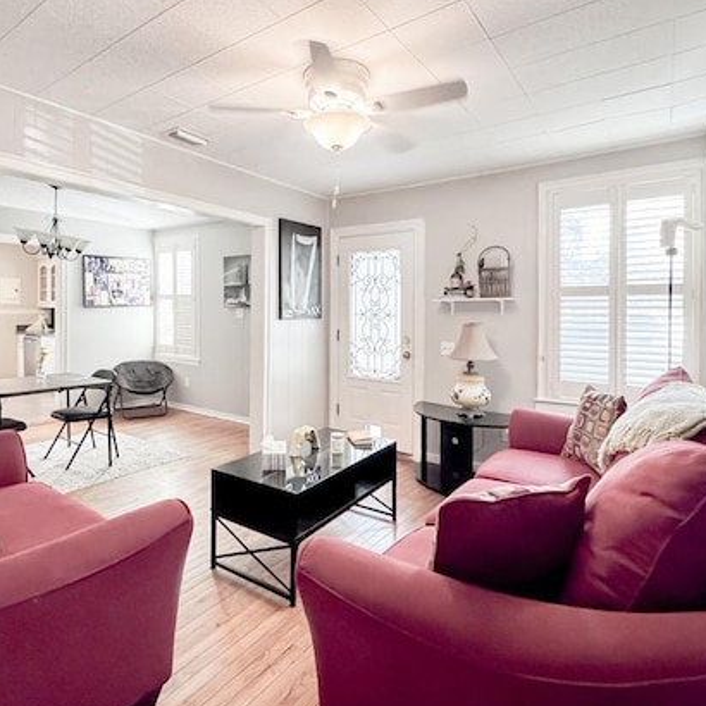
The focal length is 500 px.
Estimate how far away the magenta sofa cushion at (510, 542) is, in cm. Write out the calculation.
Edge pixels: (434, 526), (584, 526)
Actual size ≈ 34.4 cm
Apparent size = 584 - 434 = 150 px
Depth = focal length × actual size / apparent size = 500 × 34.4 / 150 = 114.7 cm
